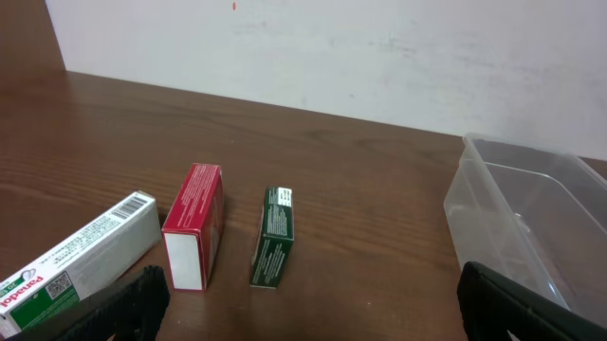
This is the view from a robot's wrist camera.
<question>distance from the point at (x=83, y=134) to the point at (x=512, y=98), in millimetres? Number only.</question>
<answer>700</answer>
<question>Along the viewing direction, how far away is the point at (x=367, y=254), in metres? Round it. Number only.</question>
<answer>0.32</answer>
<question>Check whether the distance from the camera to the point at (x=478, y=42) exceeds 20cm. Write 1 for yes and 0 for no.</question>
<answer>1</answer>
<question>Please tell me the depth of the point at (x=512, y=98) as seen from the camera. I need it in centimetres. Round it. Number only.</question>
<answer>55</answer>
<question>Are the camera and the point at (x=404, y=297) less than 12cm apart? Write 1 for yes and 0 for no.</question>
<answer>0</answer>
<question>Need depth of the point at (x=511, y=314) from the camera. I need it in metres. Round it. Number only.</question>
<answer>0.07</answer>
